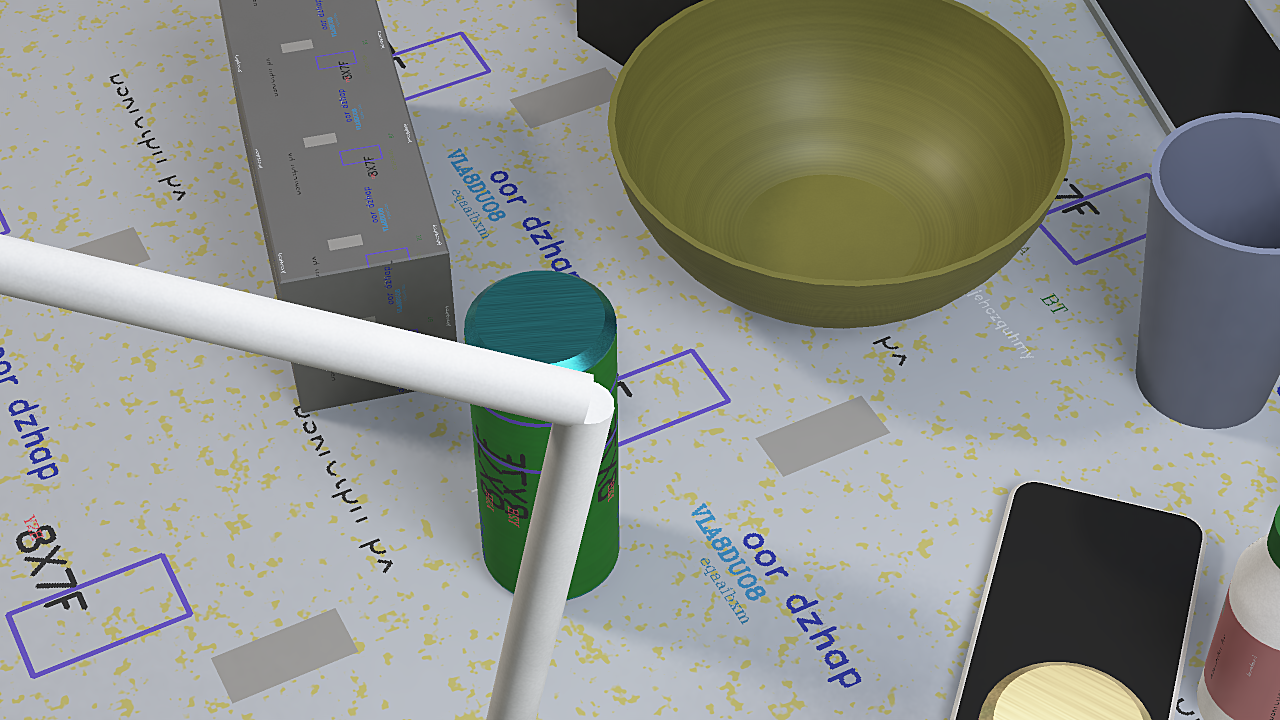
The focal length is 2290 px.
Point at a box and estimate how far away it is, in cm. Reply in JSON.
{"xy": [337, 175], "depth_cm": 92.4}
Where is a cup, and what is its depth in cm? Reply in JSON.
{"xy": [1208, 278], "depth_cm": 86.4}
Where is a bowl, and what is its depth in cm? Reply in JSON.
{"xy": [838, 152], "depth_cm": 103.7}
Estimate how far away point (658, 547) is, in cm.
89.5
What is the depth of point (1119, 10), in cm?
110.3
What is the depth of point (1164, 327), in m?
0.904
